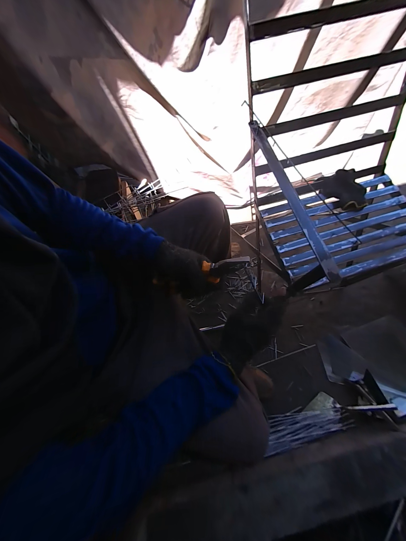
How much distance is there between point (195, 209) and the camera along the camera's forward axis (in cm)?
45.0

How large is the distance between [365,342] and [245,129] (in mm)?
1057

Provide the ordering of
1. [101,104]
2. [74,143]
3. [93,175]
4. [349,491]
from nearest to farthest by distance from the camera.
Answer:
[349,491] → [101,104] → [74,143] → [93,175]

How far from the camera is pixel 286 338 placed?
32.71 inches

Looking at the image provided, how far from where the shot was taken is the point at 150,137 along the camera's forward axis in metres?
0.885

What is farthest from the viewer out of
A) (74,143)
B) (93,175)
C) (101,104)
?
(93,175)

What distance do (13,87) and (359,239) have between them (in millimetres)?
1317

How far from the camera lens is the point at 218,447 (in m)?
0.326

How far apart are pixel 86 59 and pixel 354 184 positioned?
99.2cm

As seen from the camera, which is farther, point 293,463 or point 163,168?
point 163,168

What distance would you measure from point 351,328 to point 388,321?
15.2cm

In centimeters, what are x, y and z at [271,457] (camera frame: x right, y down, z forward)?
(24.6, 66.7, 67.6)

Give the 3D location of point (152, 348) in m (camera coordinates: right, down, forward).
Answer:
(-0.101, 0.158, 0.381)

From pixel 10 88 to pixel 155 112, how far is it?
53.7cm

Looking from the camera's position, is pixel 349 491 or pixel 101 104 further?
pixel 101 104

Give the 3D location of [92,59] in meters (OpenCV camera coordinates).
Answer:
(-0.389, -0.745, 0.667)

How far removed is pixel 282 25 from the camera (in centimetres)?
36.6

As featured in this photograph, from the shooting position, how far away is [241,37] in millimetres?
661

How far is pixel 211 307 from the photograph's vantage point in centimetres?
87.2

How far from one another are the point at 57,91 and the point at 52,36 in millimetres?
138

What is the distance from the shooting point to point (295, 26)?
0.371 meters

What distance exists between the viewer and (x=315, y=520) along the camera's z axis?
58.3 cm

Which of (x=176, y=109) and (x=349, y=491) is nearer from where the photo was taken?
(x=349, y=491)
